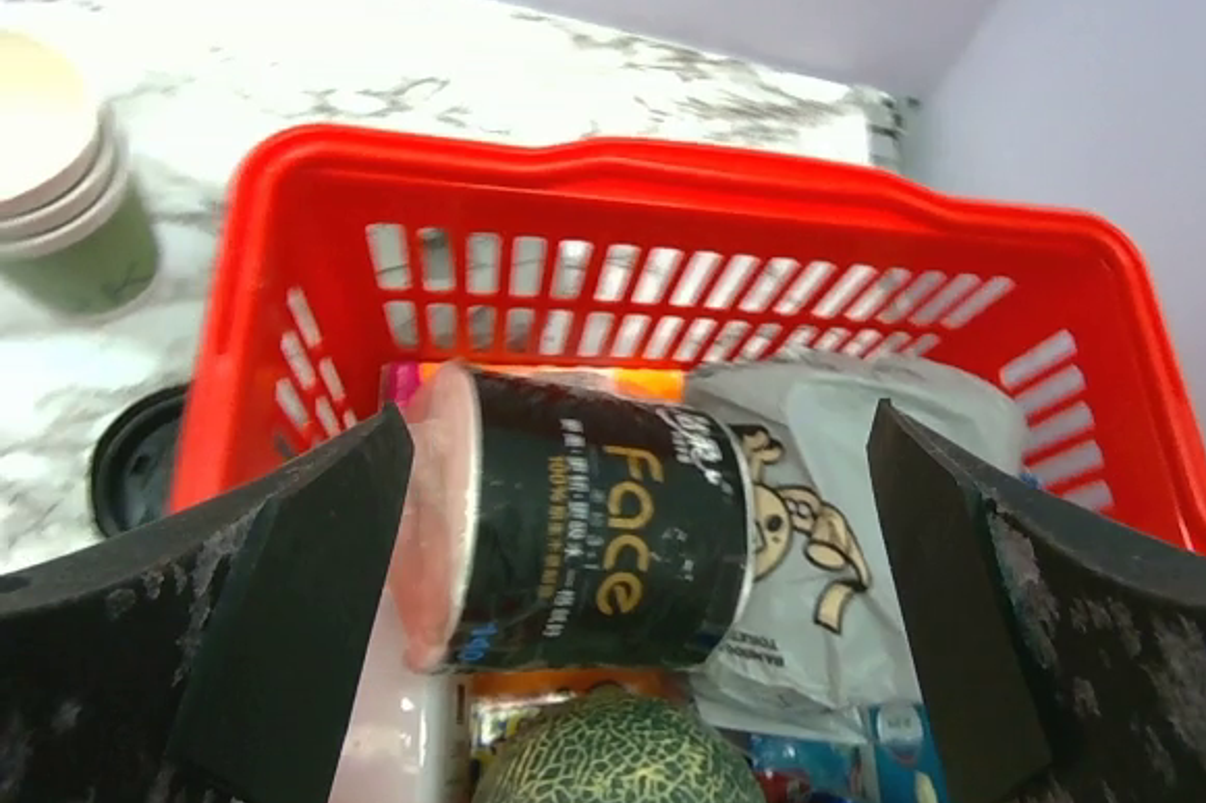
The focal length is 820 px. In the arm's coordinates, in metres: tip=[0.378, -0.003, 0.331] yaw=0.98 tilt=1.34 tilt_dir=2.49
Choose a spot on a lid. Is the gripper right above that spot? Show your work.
Lid: pixel (48, 106)
Going straight down, the gripper lands at: (499, 625)
Gap right in the image ≈ -0.206 m
Gap up in the image ≈ 0.176 m
Image right, in the arm's axes = (cos(yaw), sin(yaw)) = (cos(0.98), sin(0.98)) = (0.557, 0.830)
Image up, in the arm's axes = (-sin(yaw), cos(yaw)) = (-0.830, 0.557)
Move = gap right · image right + gap up · image up = -0.206 · (0.557, 0.830) + 0.176 · (-0.830, 0.557) = (-0.261, -0.073) m
Goal = tip + move = (0.378, -0.003) + (-0.261, -0.073) = (0.117, -0.076) m
Distance to move = √((-0.261)² + (-0.073)²) = 0.271 m
Lined up (within 0.02 m)? 0.271 ≥ 0.02, so no
